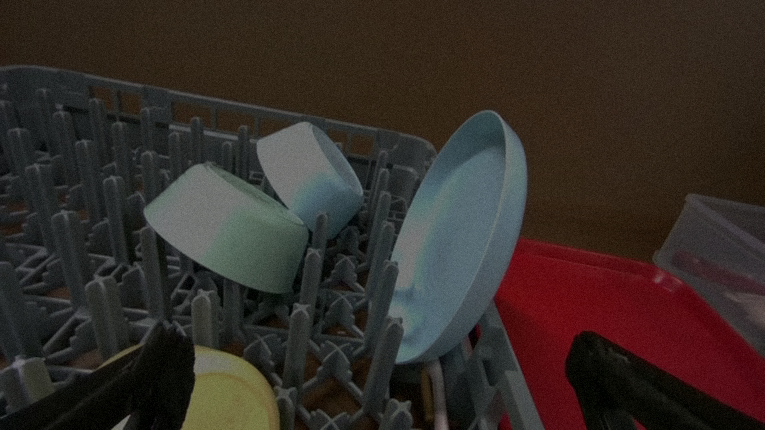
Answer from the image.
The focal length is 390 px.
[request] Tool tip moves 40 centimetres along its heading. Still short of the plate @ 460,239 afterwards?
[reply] nope
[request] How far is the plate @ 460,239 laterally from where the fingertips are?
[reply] Approximately 5.9 centimetres to the right.
